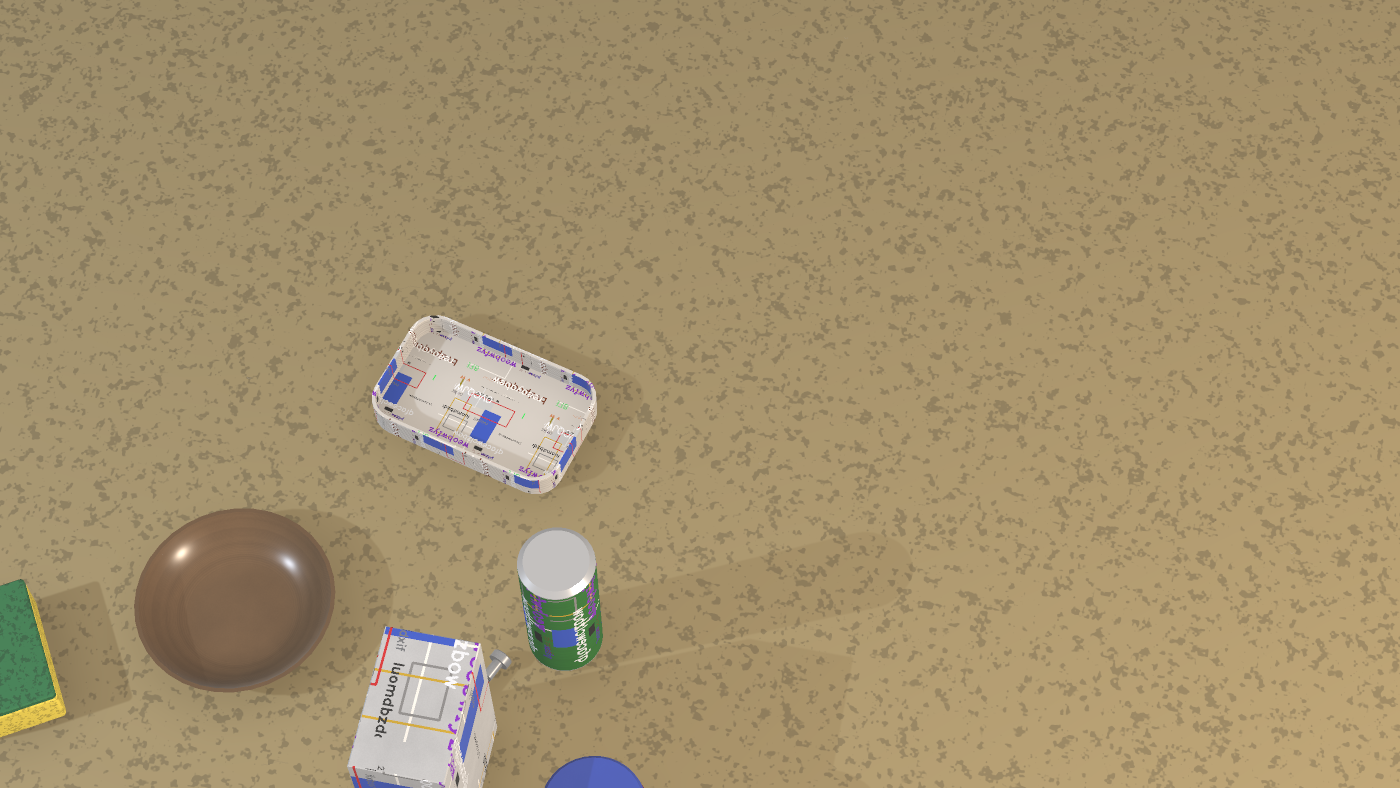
Measured from the camera, the box located at column 424, row 715 is 1.69 m away.
From the lens, pixel column 55, row 704 is about 1.83 m away.
Measured from the camera, the bowl located at column 234, row 600 is 1.89 m away.
The tray located at column 485, row 404 sits 1.96 m from the camera.
The segment joining the can located at column 560, row 598 and pixel column 171, row 266 has a length of 0.48 m.
